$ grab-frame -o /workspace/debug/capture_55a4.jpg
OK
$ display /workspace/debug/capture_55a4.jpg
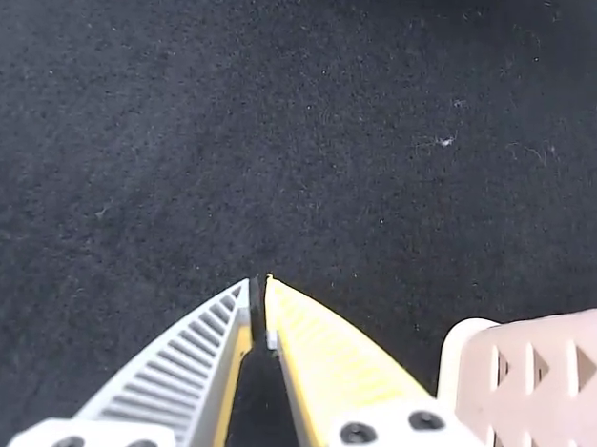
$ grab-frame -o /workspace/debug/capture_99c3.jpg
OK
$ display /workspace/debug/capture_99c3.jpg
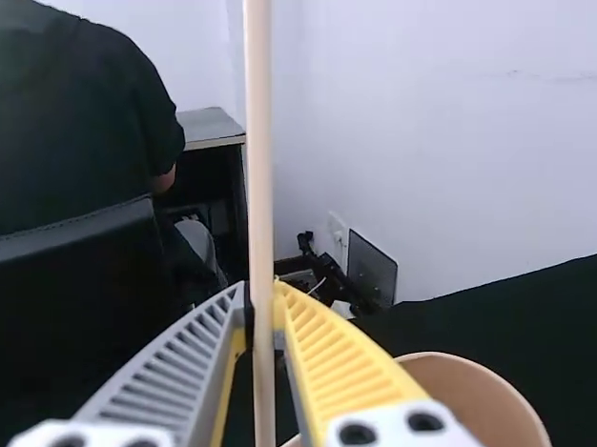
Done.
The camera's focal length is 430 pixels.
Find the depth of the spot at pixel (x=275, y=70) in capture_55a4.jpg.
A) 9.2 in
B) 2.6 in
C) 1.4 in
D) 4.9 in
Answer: A
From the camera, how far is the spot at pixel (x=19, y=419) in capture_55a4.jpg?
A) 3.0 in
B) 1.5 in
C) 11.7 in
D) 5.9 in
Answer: D
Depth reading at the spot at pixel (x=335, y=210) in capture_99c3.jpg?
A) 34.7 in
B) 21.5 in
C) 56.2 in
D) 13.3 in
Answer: C
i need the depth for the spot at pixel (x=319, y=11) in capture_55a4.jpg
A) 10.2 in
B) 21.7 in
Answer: A
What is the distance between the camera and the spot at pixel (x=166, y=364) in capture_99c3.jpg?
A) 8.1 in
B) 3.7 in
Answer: B
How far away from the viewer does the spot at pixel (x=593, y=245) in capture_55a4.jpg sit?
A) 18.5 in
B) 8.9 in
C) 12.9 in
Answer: B
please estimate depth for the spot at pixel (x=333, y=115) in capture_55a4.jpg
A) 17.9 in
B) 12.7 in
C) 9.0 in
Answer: C
